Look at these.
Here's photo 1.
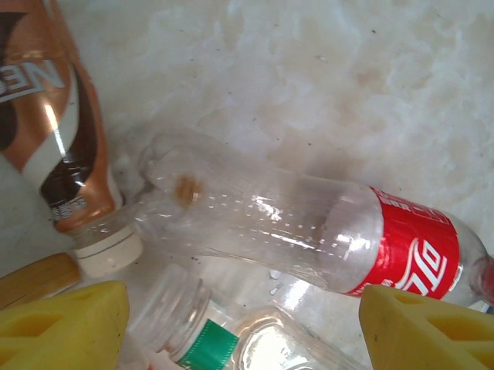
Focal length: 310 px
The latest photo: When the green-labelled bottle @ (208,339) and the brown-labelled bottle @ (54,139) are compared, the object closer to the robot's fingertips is the green-labelled bottle.
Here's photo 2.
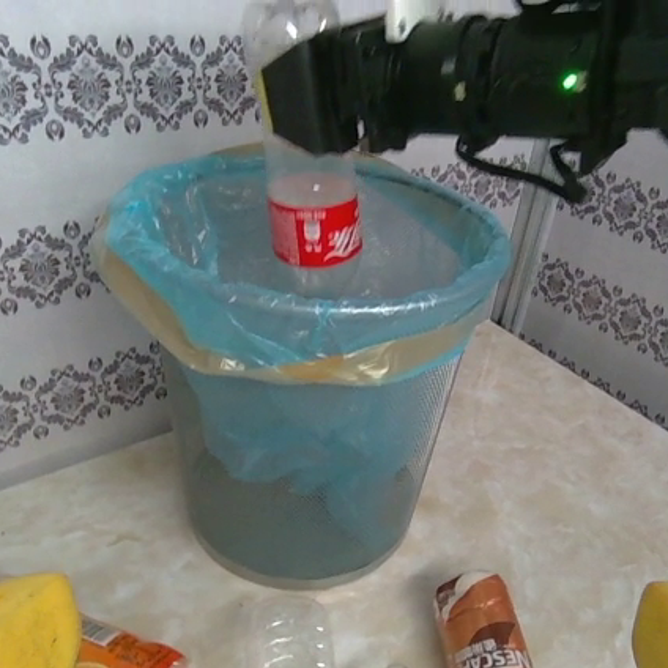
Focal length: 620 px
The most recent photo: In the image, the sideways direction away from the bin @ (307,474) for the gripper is right.
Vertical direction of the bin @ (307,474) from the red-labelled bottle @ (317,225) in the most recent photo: down
